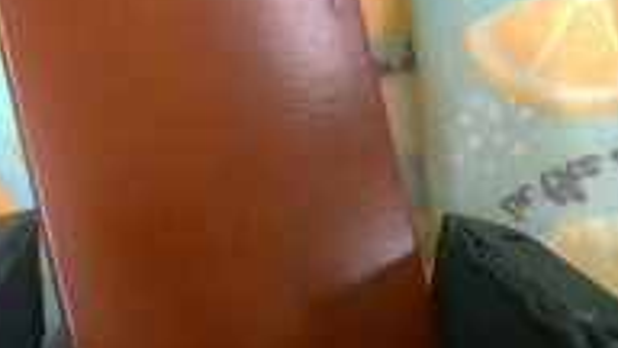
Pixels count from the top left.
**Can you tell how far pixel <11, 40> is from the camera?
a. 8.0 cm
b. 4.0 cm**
a

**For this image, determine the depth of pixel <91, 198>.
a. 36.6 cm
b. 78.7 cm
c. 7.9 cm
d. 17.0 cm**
c

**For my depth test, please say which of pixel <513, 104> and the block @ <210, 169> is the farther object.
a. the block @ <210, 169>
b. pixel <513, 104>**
b

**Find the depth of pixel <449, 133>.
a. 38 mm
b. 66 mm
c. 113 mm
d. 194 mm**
c

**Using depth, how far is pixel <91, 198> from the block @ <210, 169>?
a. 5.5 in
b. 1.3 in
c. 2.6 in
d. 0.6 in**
d

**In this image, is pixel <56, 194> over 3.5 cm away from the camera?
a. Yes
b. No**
a

